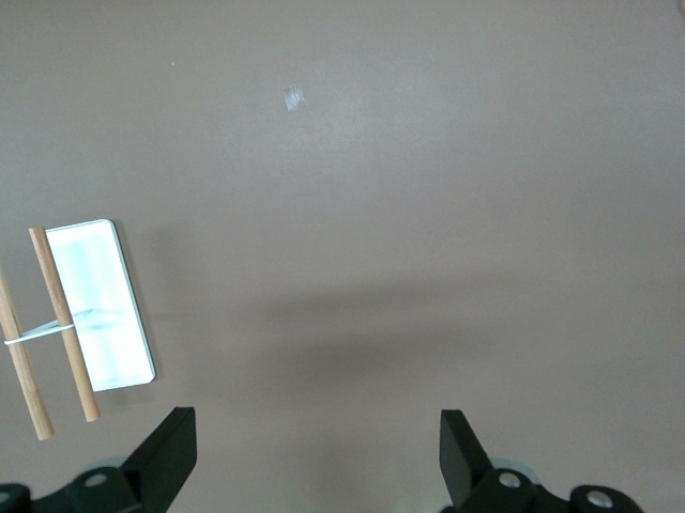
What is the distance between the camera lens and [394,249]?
1.842ft

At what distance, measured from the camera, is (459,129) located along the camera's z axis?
0.532 m

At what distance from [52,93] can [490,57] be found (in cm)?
56.9

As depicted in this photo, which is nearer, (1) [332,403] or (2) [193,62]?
(2) [193,62]

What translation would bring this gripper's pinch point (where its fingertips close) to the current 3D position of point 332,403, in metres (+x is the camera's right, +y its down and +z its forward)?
(-0.009, 0.145, 0.439)

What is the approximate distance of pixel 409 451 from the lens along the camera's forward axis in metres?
0.612

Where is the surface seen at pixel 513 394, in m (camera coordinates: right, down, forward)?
(0.240, 0.192, 0.591)

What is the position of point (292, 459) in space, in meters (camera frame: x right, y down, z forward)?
(-0.080, 0.298, 0.621)

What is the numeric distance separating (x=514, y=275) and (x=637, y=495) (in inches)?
15.32

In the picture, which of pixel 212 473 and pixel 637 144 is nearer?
pixel 637 144

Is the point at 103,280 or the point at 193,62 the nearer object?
the point at 193,62

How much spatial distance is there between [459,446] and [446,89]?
0.495 m

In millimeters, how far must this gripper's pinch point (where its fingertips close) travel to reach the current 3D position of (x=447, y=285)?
431

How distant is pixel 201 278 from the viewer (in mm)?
578

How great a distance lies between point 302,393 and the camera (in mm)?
602

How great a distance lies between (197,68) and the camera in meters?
0.530

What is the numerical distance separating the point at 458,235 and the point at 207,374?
40.8 centimetres

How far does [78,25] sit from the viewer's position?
526 mm

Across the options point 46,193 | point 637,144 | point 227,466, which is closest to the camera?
point 637,144

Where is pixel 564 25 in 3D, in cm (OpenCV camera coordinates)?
(26.9, -29.1, 50.6)

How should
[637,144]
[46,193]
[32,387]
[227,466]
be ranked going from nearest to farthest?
[32,387], [637,144], [46,193], [227,466]

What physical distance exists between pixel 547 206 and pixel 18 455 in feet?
2.820

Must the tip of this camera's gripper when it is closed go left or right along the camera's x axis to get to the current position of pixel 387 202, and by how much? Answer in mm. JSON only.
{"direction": "right", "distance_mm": 66}

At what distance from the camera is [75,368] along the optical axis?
0.488m

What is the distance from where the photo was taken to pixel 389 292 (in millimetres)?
572

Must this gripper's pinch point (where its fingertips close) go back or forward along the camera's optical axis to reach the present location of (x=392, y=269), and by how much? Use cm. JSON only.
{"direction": "forward", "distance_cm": 40.2}

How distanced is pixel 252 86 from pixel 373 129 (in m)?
0.166
